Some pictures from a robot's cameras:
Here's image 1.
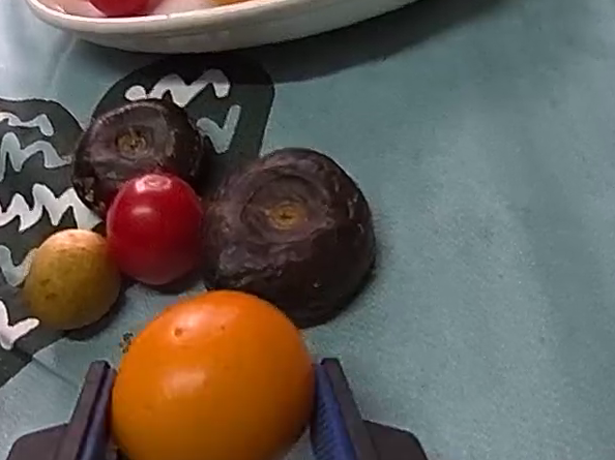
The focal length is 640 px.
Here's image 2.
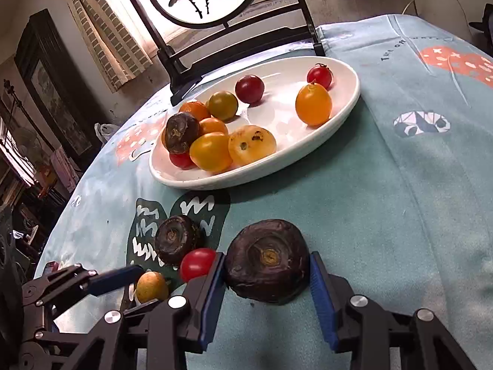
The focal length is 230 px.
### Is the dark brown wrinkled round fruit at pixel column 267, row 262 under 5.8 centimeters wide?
yes

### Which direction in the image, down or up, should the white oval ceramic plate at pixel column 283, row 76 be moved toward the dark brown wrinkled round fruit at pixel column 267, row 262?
down

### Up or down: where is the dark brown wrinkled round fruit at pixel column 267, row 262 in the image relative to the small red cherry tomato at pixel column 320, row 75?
down

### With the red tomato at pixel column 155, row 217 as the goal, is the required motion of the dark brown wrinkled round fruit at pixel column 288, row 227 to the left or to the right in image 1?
left

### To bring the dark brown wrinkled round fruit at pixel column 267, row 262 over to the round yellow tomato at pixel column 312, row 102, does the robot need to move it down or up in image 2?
up

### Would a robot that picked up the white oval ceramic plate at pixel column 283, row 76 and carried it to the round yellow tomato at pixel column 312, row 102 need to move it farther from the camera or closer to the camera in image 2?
closer

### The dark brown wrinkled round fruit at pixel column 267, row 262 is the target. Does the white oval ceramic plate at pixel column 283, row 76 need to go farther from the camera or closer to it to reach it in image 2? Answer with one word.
closer

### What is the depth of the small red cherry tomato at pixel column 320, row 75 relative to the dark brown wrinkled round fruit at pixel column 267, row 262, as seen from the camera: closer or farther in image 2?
farther

